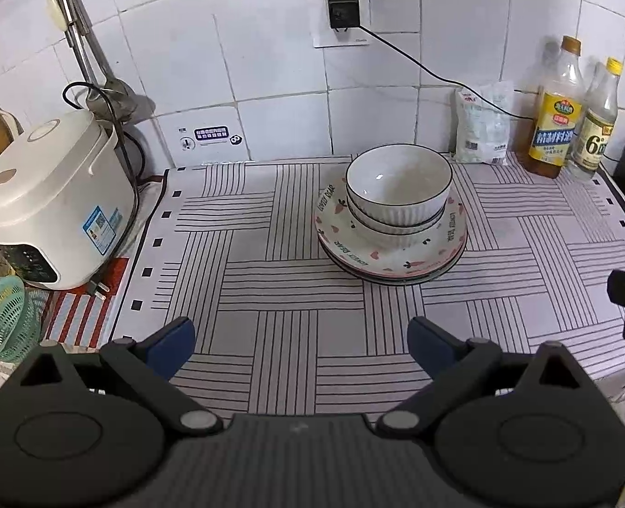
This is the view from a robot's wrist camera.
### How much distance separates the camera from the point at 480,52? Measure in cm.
Roughly 43.3 cm.

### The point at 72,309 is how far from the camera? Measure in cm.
Roughly 43.8 cm.

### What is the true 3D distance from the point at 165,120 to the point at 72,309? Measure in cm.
Roughly 35.6 cm.

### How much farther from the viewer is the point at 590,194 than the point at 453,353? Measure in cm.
Roughly 38.5 cm.

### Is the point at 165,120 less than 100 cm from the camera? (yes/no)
Yes.

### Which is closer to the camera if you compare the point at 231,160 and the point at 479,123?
The point at 479,123.

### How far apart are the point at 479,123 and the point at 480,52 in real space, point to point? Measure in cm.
Roughly 12.0 cm.

